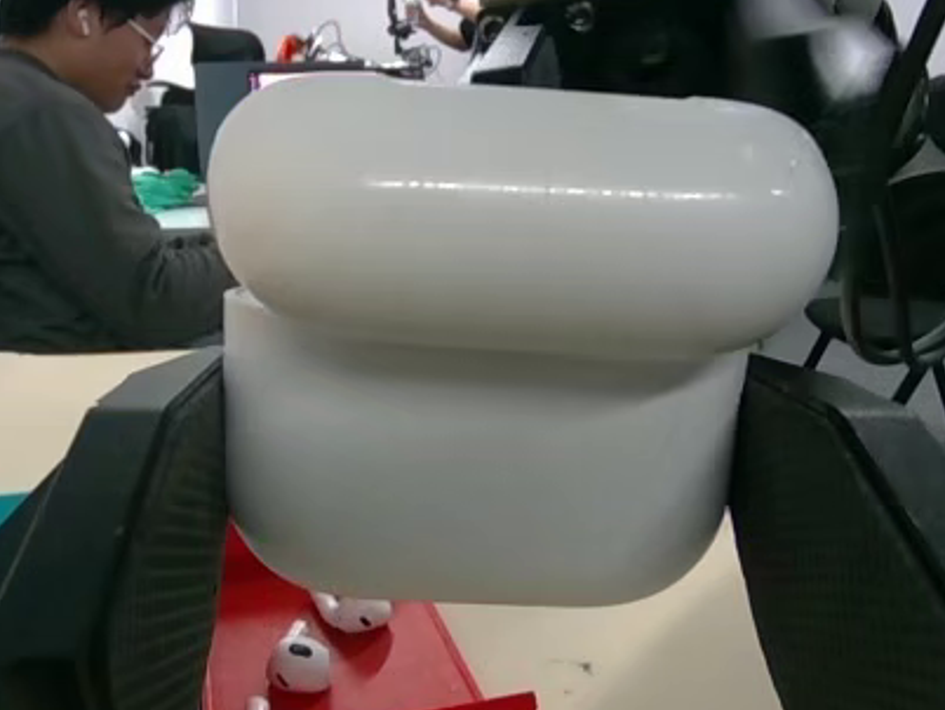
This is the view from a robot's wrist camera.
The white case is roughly 0.051 m across.
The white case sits 0.083 m from the camera.
